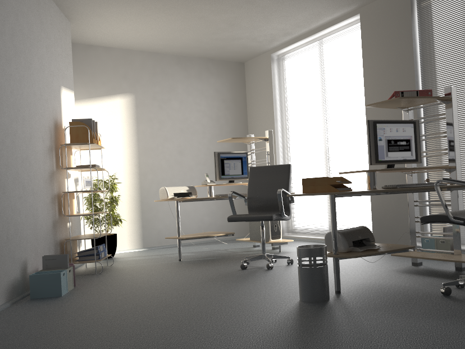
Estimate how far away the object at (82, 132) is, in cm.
546.2
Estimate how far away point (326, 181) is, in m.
3.763
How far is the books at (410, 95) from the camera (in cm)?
432.1
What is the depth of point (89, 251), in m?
5.449
